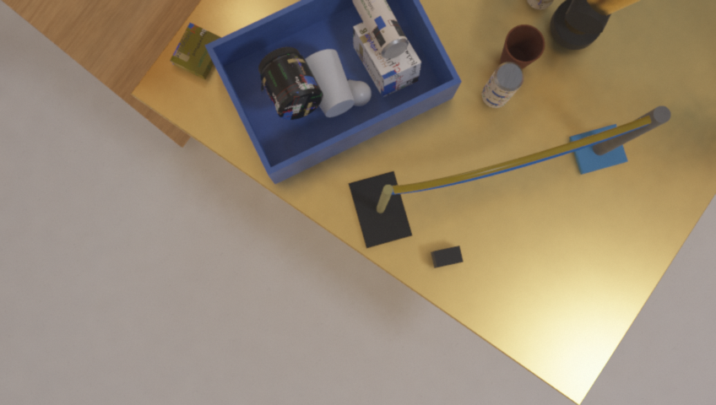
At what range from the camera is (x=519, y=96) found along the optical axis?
144.6 centimetres

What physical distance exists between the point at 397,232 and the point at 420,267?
0.08m

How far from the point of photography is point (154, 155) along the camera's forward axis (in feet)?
7.34

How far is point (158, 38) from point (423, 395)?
1236 millimetres

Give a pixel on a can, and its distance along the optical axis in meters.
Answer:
(502,84), 1.310 meters

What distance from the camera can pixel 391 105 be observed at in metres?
1.44

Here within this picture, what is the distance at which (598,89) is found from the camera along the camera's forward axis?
1449 mm

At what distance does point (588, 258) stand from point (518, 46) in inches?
16.80

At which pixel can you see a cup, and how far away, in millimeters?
(331, 82), 1333 millimeters

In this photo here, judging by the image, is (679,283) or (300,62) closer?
(300,62)

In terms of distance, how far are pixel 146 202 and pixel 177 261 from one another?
203mm

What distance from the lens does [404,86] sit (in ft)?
4.59

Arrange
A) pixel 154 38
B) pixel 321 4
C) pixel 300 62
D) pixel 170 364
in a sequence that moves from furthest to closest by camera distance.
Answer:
pixel 170 364, pixel 154 38, pixel 321 4, pixel 300 62

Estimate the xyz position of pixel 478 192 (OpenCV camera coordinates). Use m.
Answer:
(0.229, -0.019, 1.424)

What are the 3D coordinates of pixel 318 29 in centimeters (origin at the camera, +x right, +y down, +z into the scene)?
(-7.6, -33.6, 145.3)

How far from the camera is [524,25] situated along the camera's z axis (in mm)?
1361

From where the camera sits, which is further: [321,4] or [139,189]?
[139,189]

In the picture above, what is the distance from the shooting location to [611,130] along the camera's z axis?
1.19 meters

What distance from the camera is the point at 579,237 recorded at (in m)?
1.42
